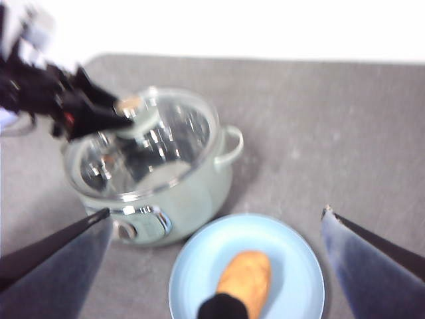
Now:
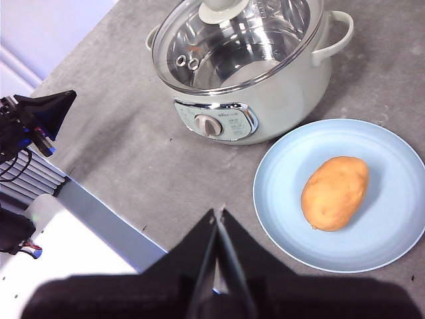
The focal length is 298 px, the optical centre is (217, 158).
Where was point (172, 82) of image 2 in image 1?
[85, 189]
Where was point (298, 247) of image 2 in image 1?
out of view
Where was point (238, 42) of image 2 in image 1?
[151, 149]
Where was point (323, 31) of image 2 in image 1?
[221, 142]
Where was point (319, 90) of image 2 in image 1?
[223, 191]
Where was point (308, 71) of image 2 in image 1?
[211, 177]
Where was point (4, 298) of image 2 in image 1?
out of view
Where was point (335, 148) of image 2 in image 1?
[242, 242]
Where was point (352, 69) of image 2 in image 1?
[250, 171]
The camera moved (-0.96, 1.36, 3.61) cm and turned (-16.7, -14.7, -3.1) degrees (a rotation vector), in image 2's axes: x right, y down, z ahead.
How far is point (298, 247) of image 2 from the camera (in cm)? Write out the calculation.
Match in image 1: out of view, so can't triangulate
Depth by eye ≈ 36.4 cm
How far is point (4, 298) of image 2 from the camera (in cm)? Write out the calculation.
Match in image 1: out of view, so can't triangulate
Depth by eye ≈ 48.7 cm
